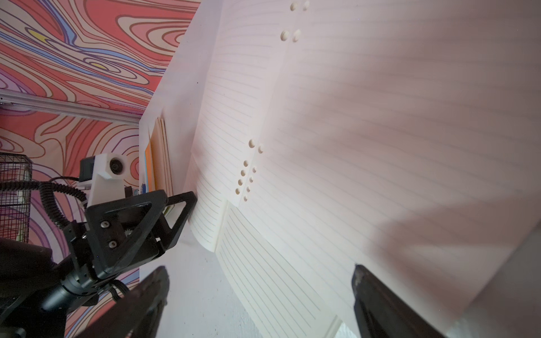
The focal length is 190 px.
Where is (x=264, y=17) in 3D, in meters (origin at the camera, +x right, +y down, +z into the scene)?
(0.002, -0.129, 0.172)

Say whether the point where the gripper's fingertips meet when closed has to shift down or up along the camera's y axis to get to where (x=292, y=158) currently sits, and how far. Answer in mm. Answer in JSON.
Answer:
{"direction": "up", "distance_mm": 58}

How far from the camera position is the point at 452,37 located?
86 mm

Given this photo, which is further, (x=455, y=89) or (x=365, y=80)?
(x=365, y=80)

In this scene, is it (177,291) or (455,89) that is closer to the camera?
(455,89)

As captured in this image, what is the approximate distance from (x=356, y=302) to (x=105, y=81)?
2.492 ft

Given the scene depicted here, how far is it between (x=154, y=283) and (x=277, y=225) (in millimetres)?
97

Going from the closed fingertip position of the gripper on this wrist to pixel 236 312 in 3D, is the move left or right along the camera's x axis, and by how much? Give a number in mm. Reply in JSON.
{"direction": "left", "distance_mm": 31}

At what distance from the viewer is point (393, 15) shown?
102 mm

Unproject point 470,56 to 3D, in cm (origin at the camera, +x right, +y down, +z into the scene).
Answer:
(9.1, -4.6, 8.3)

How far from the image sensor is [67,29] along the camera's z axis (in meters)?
0.392

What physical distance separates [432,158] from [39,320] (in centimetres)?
41.0

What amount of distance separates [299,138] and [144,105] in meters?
0.767

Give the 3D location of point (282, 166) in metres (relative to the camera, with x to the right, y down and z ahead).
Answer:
(0.016, -0.002, 0.156)

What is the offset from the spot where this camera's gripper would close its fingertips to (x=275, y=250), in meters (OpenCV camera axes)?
(0.010, 0.015, 0.067)

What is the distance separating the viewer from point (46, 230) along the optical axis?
1.934ft

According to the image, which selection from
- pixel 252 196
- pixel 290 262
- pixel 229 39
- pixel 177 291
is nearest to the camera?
pixel 290 262

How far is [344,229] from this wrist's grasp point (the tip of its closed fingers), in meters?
0.060

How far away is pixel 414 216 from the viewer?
3.82 inches

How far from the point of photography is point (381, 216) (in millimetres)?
108

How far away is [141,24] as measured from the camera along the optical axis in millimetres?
388

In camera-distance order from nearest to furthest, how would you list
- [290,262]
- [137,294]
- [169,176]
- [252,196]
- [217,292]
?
[137,294] < [290,262] < [252,196] < [217,292] < [169,176]

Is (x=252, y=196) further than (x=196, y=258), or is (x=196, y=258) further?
(x=196, y=258)

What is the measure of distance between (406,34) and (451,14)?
0.054 ft

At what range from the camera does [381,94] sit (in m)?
0.106

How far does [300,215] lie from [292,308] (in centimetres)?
7.1

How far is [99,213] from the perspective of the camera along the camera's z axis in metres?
0.204
